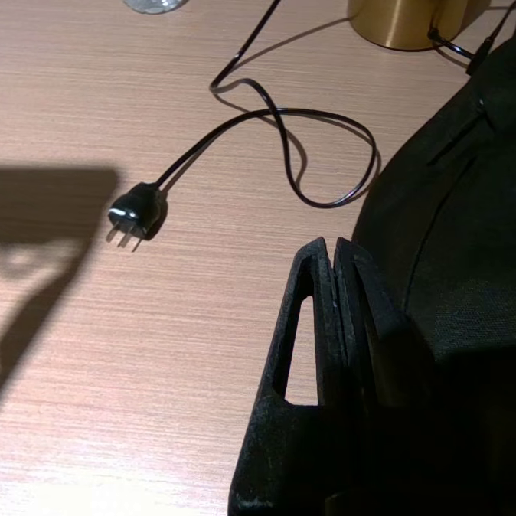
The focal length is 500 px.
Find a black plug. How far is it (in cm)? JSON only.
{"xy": [136, 213], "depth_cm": 35.1}
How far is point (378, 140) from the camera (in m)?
0.410
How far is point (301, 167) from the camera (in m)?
0.397
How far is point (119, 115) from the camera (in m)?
0.425
